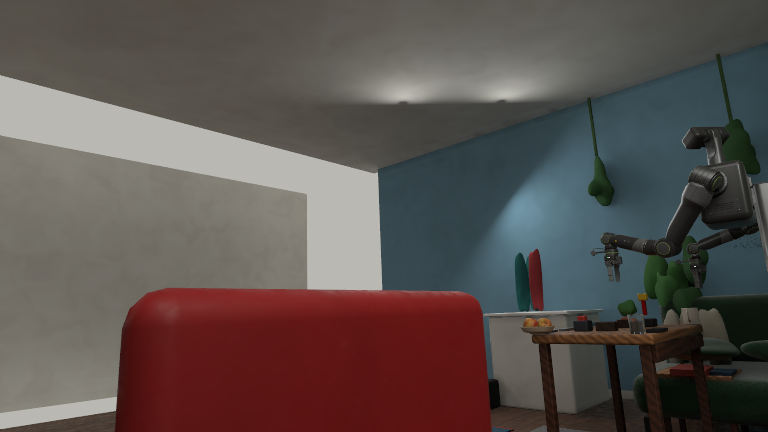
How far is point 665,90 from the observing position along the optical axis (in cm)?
479.0

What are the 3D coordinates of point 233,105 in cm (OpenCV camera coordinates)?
(-162.3, -119.2, 509.8)

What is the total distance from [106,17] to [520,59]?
11.336ft

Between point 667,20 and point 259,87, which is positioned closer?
point 667,20

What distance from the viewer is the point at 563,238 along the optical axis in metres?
5.331

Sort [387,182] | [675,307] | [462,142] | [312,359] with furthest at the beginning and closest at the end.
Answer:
[387,182], [462,142], [675,307], [312,359]

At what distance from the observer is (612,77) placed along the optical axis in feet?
15.760

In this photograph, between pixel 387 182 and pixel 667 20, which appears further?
pixel 387 182

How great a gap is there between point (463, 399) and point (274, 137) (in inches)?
206.11

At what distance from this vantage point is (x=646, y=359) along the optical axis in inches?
86.10

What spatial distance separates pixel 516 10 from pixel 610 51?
1226 mm

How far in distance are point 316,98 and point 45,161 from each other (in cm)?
374.6

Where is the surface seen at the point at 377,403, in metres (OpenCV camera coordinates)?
(-0.015, 0.424, 1.070)

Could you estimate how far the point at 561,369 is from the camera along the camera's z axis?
418.2 cm

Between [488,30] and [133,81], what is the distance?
3.319 m

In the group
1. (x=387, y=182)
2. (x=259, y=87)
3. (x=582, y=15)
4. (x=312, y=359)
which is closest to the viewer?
(x=312, y=359)

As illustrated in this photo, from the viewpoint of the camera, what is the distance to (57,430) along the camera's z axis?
14.031ft

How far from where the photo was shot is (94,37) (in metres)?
3.796

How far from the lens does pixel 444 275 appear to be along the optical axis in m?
6.399

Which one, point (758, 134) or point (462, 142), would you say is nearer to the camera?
point (758, 134)

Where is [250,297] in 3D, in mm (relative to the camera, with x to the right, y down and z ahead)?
(-257, 157, 910)

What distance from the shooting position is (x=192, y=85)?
463.1 centimetres

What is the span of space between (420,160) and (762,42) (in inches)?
157.65
